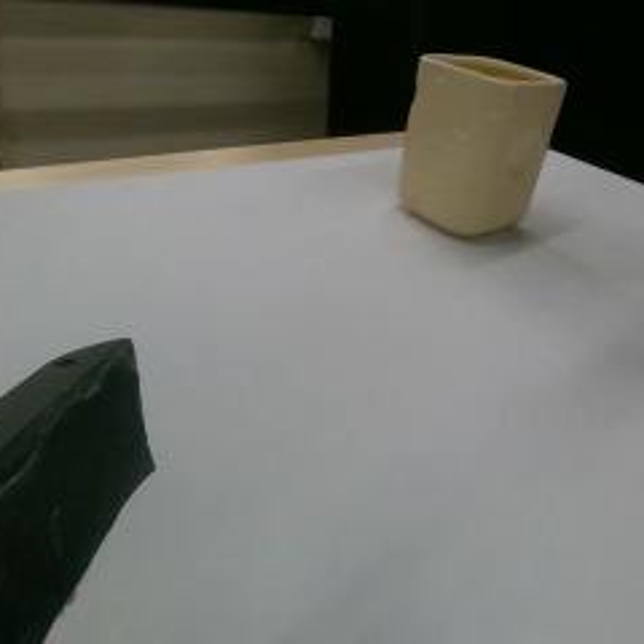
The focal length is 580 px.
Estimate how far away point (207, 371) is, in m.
0.253
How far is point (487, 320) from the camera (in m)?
0.326
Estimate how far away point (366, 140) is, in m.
0.659
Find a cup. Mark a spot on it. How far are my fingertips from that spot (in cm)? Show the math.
Where the fingertips would meet: at (407, 361), depth ≈ 11.4 cm
Cup: at (489, 100), depth ≈ 36.0 cm
Ahead = object depth − fingertip depth = 36.0 − 11.4 = 24.6 cm
Right of the fingertips ≈ 7.2 cm
Down from the fingertips ≈ -14.5 cm
Distance = √(ahead² + right² + down²) = √(24.6² + 7.2² + (-14.5)²) = 29.4 cm
